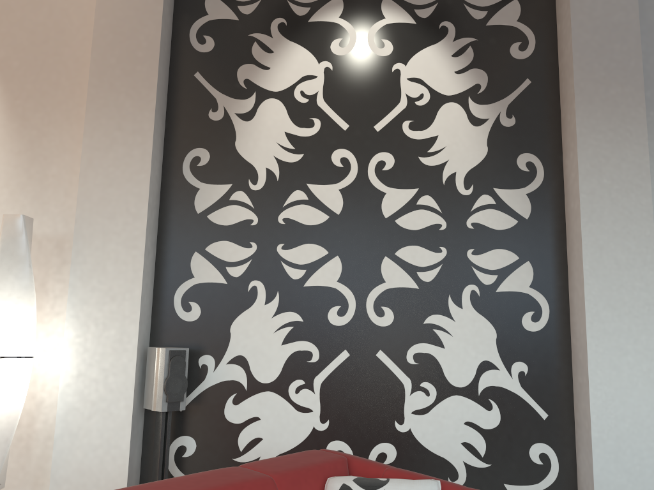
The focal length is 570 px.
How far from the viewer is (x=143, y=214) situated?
3146 millimetres

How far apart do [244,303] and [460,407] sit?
1348 millimetres

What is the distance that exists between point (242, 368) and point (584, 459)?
6.28 feet

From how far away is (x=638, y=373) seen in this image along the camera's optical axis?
299 centimetres

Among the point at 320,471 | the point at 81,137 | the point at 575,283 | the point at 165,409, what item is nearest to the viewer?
the point at 320,471

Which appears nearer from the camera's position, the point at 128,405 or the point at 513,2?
the point at 128,405

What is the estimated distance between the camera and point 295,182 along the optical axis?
3.38 metres

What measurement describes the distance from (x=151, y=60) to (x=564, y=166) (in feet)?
8.23

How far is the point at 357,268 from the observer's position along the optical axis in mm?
3293

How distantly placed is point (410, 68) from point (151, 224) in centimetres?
182

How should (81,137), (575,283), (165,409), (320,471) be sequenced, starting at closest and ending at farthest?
(320,471), (165,409), (575,283), (81,137)

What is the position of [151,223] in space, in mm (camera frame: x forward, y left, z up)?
(3226, 999, 122)

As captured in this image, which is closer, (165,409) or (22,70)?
(165,409)

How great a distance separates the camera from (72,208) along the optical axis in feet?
11.0

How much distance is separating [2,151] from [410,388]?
9.19 feet

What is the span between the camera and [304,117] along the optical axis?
344 centimetres

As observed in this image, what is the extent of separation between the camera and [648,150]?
3.19 metres

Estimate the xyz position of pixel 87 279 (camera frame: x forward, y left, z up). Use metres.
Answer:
(3.09, 1.31, -0.19)

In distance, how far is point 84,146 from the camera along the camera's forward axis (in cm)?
321

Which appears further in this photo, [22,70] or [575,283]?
[22,70]

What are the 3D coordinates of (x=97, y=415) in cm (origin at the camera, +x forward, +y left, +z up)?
(298, 121, -89)

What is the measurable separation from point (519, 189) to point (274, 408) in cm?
191

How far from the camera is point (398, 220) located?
334 cm
